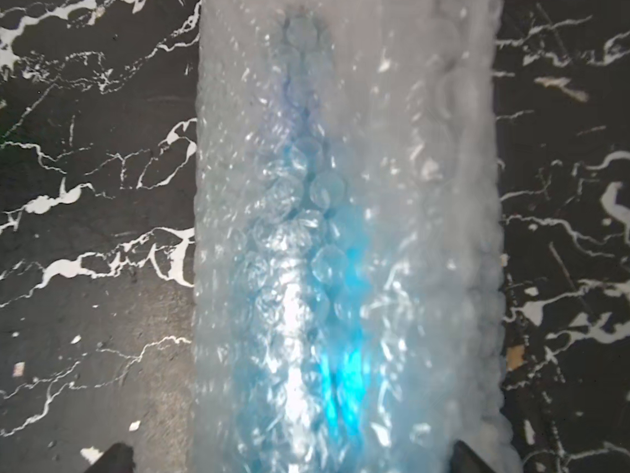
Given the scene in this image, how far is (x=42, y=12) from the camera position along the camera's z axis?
0.198m

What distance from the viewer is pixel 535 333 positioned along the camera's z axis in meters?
0.140

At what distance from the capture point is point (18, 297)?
0.157 meters

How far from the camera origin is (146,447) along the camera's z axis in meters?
0.137

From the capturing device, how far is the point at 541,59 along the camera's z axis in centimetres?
16.8

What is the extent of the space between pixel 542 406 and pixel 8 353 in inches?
8.40

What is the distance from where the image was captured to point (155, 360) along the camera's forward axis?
0.145 m

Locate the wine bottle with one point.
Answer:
[322, 315]

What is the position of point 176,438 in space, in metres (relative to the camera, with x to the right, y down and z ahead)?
(-0.054, 0.073, 0.137)

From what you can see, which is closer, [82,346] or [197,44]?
[82,346]

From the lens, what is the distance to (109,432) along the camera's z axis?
5.49 inches

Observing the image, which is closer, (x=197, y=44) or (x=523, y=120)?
(x=523, y=120)

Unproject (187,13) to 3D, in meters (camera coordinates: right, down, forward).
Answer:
(-0.065, -0.105, 0.188)

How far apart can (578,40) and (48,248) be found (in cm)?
24.7

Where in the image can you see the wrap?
(432, 143)

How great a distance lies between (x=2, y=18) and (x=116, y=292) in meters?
0.171

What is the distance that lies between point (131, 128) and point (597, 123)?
201 millimetres

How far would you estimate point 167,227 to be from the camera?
16.0 cm
